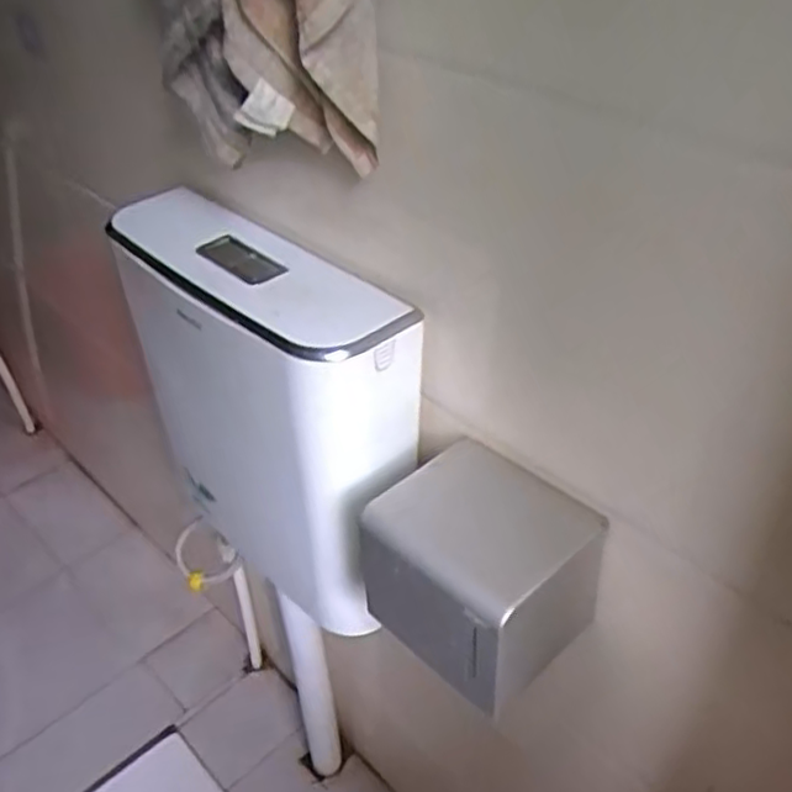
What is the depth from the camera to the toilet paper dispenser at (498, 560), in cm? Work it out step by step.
Edge pixels: (393, 485), (572, 640)
Physical size across the view ≈ 19.2 cm
Apparent size = √((572 - 393)² + (640 - 485)²) = 237 px
Focal length ≈ 810 px
Depth = focal length · physical size / apparent size = 810 · 19.2 / 237 = 65.6 cm
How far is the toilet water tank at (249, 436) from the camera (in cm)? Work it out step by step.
Edge pixels: (215, 203), (343, 636)
Physical size across the view ≈ 45.5 cm
Apparent size = √((343 - 215)² + (636 - 203)²) = 452 px
Depth = focal length · physical size / apparent size = 810 · 45.5 / 452 = 81.5 cm
